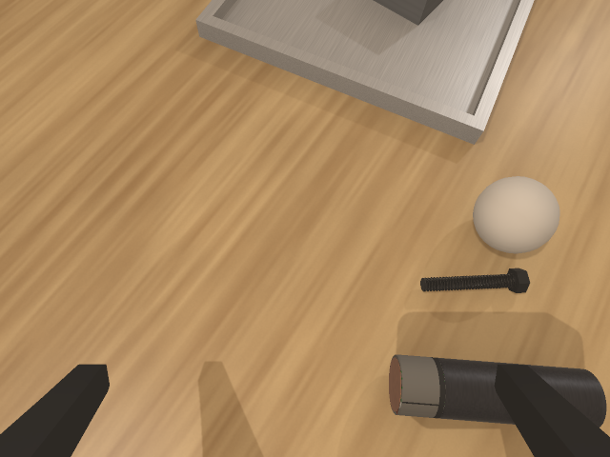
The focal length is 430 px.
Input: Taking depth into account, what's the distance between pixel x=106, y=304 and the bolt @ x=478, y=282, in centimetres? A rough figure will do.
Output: 15
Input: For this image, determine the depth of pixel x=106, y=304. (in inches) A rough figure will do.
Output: 7
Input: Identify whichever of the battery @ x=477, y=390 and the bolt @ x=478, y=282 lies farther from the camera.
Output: bolt
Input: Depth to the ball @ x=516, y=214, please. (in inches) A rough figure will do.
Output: 7
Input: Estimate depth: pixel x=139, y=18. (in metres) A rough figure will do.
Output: 0.24
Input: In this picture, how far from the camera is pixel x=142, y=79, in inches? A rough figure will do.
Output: 9
